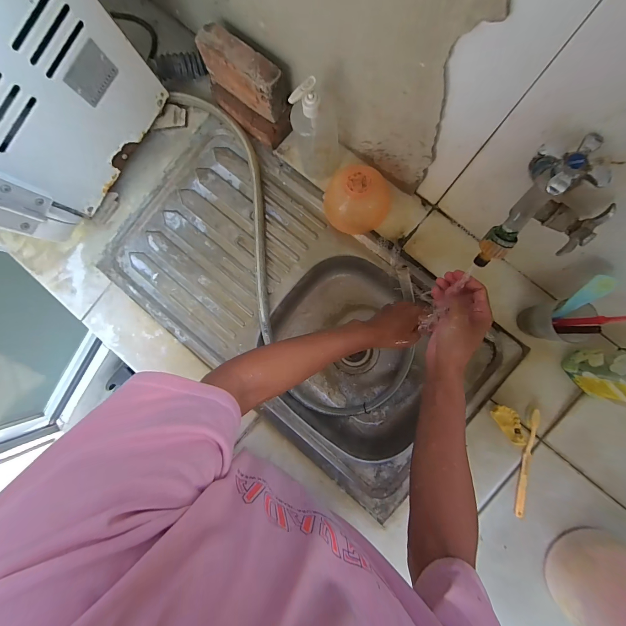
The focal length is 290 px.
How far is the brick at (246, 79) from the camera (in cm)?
48.0
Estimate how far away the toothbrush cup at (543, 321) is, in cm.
45.4
